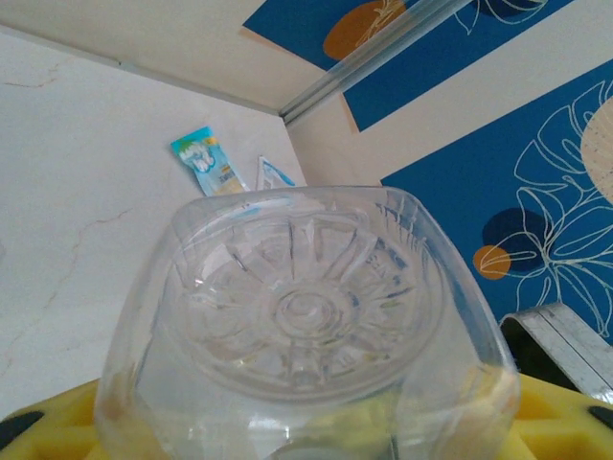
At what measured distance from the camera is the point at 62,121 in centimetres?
42.4

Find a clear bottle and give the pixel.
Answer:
[302,307]

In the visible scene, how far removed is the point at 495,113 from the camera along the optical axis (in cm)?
64.6

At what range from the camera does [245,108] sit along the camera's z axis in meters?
0.717

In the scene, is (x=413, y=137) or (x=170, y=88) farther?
(x=413, y=137)

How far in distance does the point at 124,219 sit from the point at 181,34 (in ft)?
0.968

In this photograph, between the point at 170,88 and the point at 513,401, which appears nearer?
the point at 513,401

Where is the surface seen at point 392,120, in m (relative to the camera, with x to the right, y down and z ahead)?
(0.169, -0.216, 0.746)

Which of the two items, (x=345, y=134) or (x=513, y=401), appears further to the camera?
(x=345, y=134)

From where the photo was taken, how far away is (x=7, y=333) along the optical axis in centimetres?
31.3

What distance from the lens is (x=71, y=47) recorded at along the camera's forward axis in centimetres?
48.7

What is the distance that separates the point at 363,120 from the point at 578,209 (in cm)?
41.3

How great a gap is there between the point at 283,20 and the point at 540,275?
0.591m

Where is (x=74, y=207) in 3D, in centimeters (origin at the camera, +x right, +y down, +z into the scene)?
(-24.7, -2.3, 39.6)

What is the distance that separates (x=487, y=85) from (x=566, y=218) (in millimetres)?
259

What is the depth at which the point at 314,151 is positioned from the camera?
849mm

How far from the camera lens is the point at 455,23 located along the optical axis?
26.34 inches

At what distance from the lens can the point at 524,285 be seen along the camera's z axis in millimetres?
636
